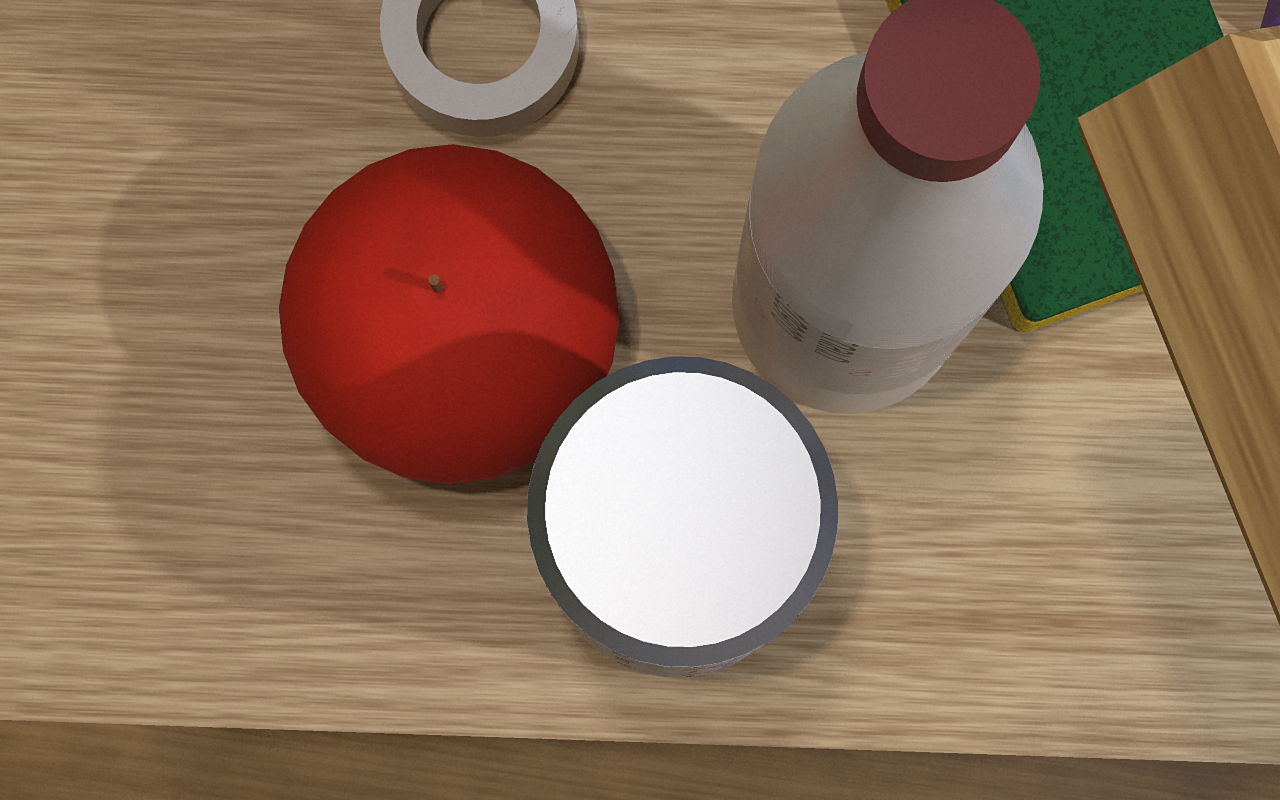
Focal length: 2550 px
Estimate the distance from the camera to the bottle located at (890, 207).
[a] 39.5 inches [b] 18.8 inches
b
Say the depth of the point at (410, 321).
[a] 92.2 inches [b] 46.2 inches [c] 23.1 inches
c
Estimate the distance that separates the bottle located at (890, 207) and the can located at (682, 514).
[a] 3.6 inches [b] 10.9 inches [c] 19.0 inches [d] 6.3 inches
a
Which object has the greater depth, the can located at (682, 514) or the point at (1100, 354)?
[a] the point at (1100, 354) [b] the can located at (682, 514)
a
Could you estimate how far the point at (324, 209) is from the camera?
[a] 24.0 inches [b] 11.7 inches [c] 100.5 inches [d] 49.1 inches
a
